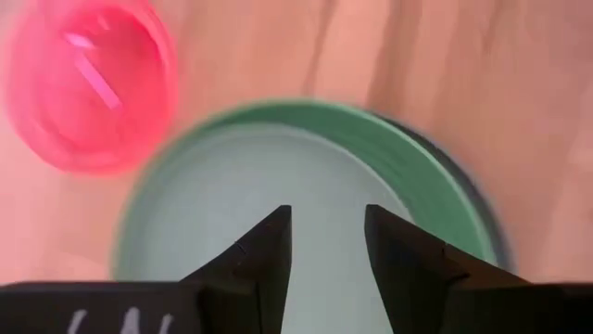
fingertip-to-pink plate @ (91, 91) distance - 252 mm.
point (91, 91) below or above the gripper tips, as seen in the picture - Above.
